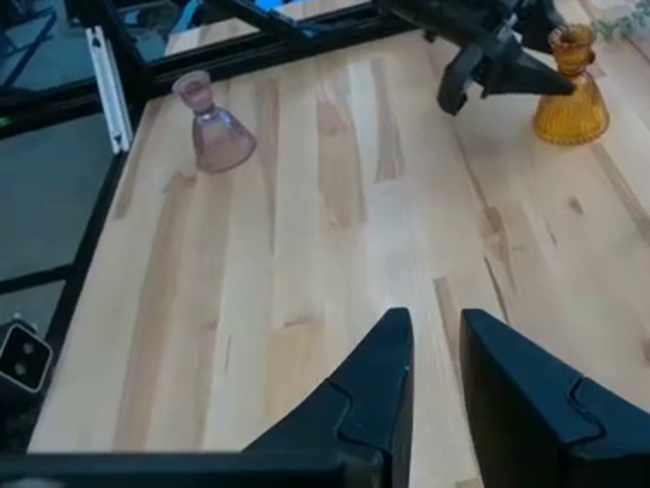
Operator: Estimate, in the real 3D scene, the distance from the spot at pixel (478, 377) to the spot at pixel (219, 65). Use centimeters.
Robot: It comes to 72.6 centimeters.
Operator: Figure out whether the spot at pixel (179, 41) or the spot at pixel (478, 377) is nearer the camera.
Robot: the spot at pixel (478, 377)
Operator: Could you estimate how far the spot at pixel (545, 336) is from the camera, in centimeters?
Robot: 36.4 centimeters from the camera.
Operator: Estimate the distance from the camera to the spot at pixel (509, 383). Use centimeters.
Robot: Estimated at 7.4 centimeters.
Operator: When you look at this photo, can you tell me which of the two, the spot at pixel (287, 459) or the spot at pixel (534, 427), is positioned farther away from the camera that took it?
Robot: That would be the spot at pixel (534, 427).
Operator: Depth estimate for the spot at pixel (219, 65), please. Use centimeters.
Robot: I'd estimate 75.0 centimeters.
